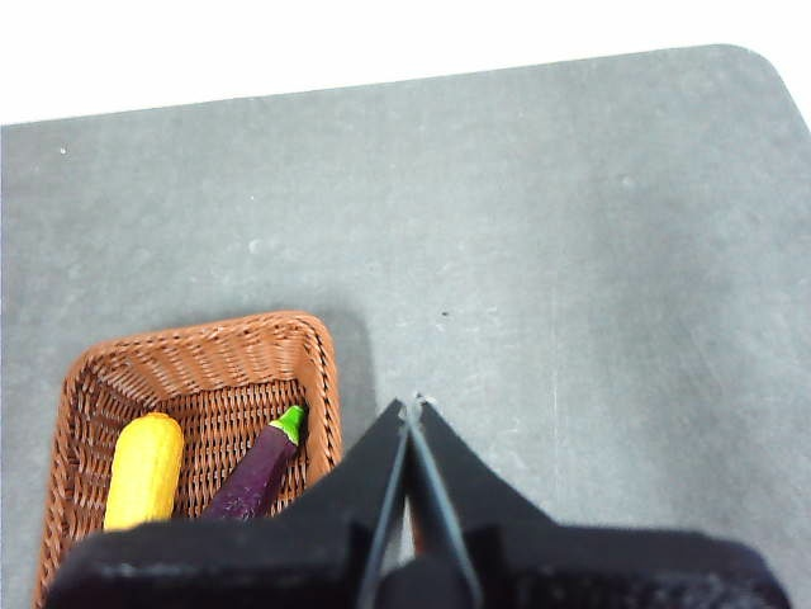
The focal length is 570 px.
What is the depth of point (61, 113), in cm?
60.2
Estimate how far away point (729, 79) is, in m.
0.601
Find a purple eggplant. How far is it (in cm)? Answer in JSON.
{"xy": [257, 468], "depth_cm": 39.0}
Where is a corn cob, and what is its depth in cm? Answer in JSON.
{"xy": [142, 468], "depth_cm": 38.4}
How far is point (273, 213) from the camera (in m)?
0.541
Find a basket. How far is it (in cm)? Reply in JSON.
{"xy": [323, 381], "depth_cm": 40.1}
